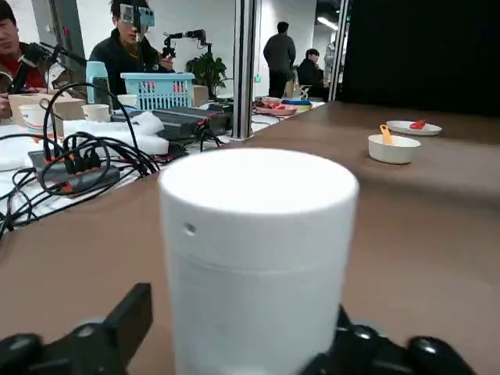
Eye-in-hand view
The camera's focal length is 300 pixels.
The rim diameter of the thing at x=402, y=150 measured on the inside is 10 centimeters.
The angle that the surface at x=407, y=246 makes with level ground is 0 deg.
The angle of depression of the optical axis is 23 deg.
